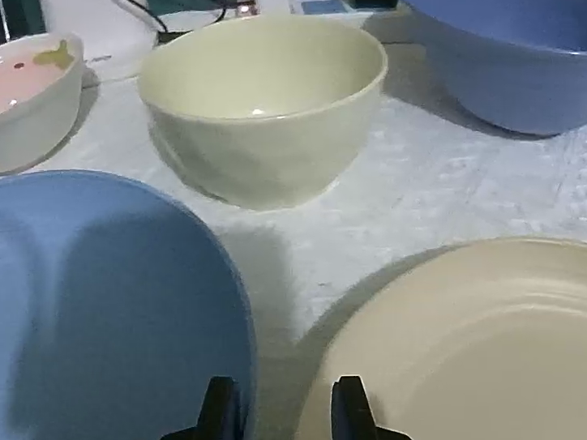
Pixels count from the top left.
**Question:** can you tell me if the beige plate @ (549, 375) is down or up from the large blue bowl @ (544, 17) in the picture?
**Answer:** Down

**Question:** Compared with 6cm, is the cream bowl @ (274, 101) wider?
**Answer:** Yes

**Question:** Take the cream bowl @ (274, 101) as the reference point: in the frame, is the large blue bowl @ (544, 17) up or down from it?
**Answer:** Up

